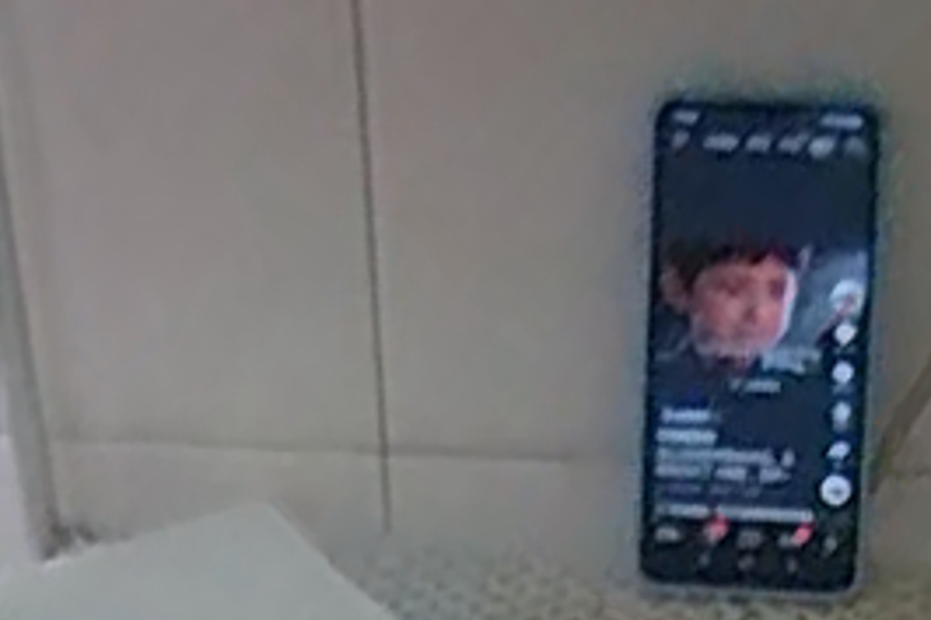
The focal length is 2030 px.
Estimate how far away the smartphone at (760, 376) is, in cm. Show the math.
Edges: (770, 97), (748, 591)
True size parallel to the image plane ≈ 17.1 cm
Size in pixels = √((770 − 748)² + (591 − 97)²) = 494 px
Depth = focal length × true size ÷ size in pixels = 2030 × 17.1 ÷ 494 = 70.3 cm
